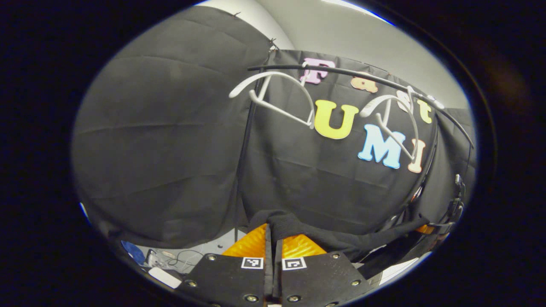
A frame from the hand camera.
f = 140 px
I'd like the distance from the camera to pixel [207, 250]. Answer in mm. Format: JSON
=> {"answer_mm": 706}
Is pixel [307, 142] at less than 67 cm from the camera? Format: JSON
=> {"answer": false}
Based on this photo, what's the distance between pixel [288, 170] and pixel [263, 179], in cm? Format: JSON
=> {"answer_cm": 20.7}
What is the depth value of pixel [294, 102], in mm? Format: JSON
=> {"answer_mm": 1008}
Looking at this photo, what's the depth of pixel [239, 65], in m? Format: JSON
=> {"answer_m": 0.776}
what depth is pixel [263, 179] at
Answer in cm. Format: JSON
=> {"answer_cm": 99.4}
